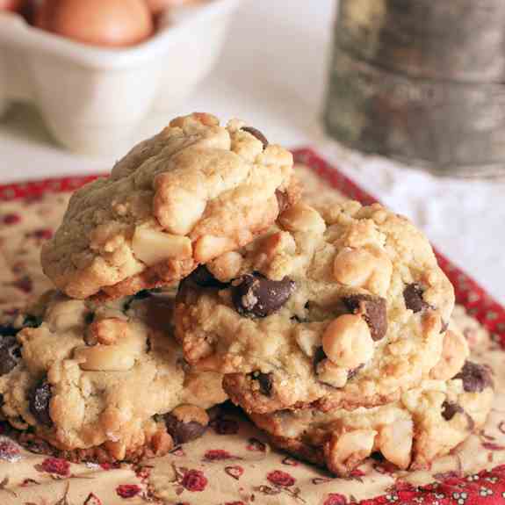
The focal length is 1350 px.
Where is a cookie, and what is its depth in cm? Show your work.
Location: (320, 312)
Edges: (177, 335), (451, 291)
Apparent size = sqrt((451 - 177)**2 + (335 - 291)**2) = 278 px
Actual size ~ 6.7 cm
Distance = focal length * actual size / apparent size = 1350 * 6.7 / 278 = 32.5 cm
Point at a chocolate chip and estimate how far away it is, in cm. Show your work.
Location: (261, 295)
Edges: (233, 299), (293, 289)
Apparent size = sqrt((293 - 233)**2 + (299 - 289)**2) = 61 px
Actual size ~ 1.5 cm
Distance = focal length * actual size / apparent size = 1350 * 1.5 / 61 = 33.2 cm
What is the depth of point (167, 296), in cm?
35.5
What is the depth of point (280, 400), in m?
0.319
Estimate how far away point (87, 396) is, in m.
0.333
